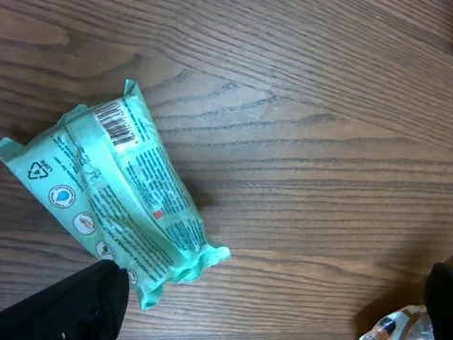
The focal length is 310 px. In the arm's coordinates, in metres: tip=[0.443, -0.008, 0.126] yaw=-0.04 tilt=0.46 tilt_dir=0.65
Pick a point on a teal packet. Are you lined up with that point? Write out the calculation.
Teal packet: at (92, 166)
Spot straight below the gripper: (200, 188)
Gap right in the picture ~ -0.062 m
Gap up in the picture ~ 0.024 m
Picture right, in the arm's axes = (cos(yaw), sin(yaw)) = (cos(-0.04), sin(-0.04)) = (0.999, -0.040)
Picture up, in the arm's axes = (-sin(yaw), cos(yaw)) = (0.040, 0.999)
Move = gap right * picture right + gap up * picture up = -0.062 * (0.999, -0.040) + 0.024 * (0.040, 0.999) = (-0.061, 0.026) m
New position = tip + move = (0.443, -0.008) + (-0.061, 0.026) = (0.382, 0.018) m
Distance to move = sqrt((-0.061)**2 + 0.026**2) = 0.066 m
Lined up (within 0.02 m)? 0.066 >= 0.02, so no
